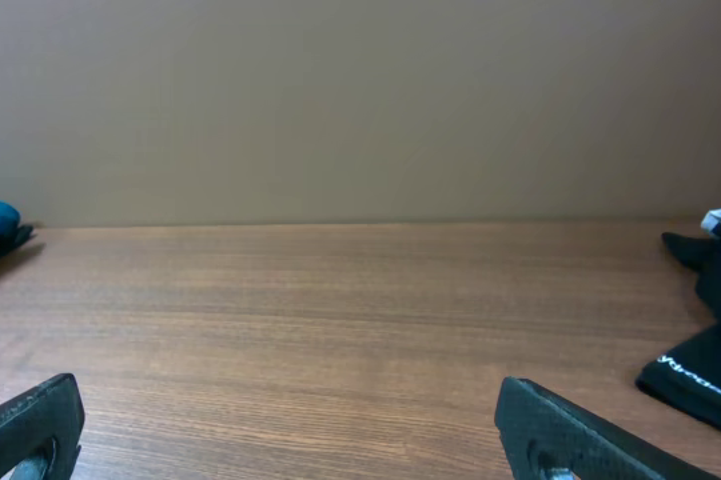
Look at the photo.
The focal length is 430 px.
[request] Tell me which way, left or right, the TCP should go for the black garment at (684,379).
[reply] It's right for the black garment at (684,379).
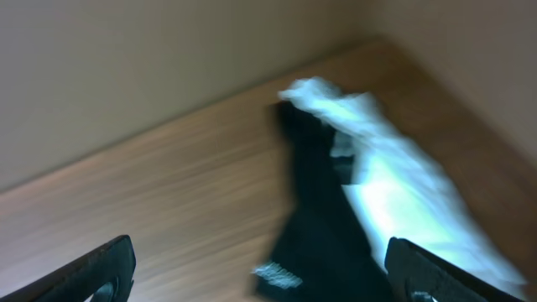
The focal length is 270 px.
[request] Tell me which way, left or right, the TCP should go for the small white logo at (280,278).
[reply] It's right for the small white logo at (280,278).
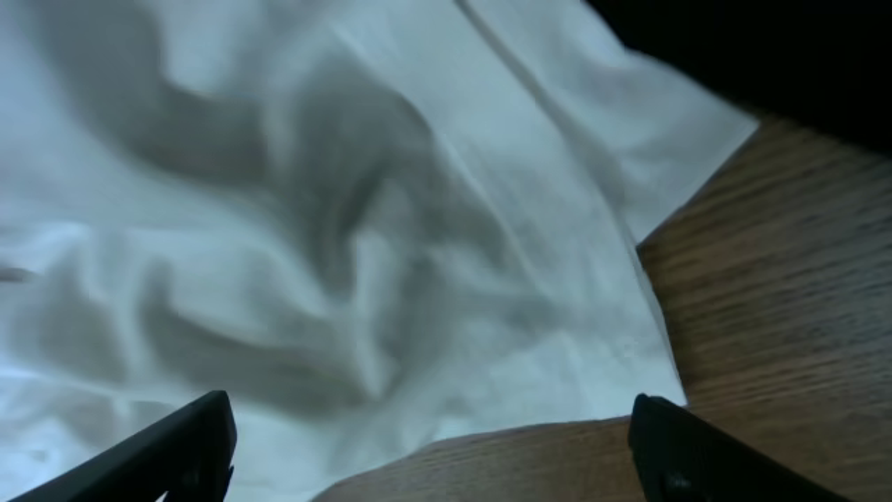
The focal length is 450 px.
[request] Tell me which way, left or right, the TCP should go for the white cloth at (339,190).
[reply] It's left for the white cloth at (339,190).
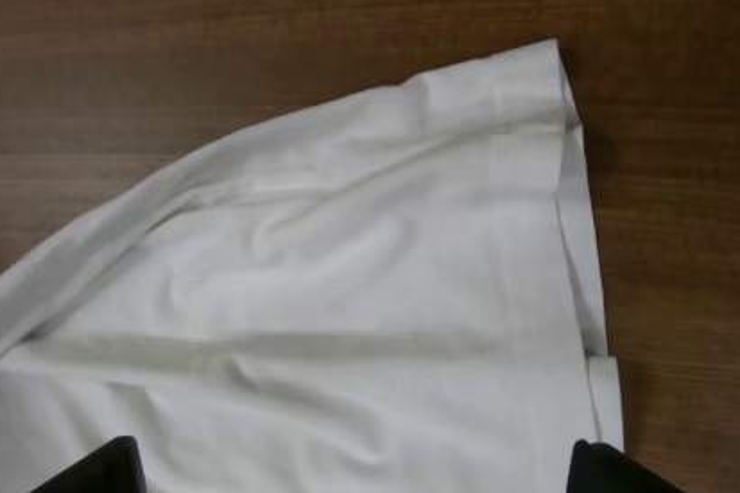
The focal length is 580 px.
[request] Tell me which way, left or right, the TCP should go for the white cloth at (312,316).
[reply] It's left for the white cloth at (312,316).
